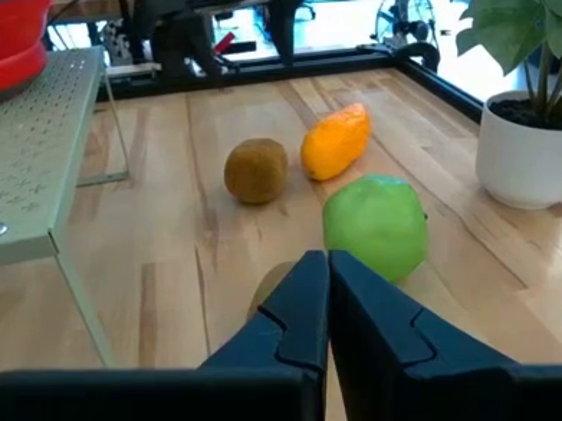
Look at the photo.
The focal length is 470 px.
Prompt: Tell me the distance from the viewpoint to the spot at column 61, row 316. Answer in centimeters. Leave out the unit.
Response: 33.7

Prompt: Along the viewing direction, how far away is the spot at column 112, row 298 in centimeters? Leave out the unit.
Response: 35.2

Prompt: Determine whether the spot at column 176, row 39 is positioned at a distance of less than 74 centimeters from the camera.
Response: Yes.

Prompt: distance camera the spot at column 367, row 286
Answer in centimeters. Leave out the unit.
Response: 8.5

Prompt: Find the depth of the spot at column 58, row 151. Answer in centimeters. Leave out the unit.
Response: 25.1

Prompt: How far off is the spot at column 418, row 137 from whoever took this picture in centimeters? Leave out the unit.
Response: 55.0

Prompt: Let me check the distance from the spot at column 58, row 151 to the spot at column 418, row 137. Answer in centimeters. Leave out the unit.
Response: 41.6

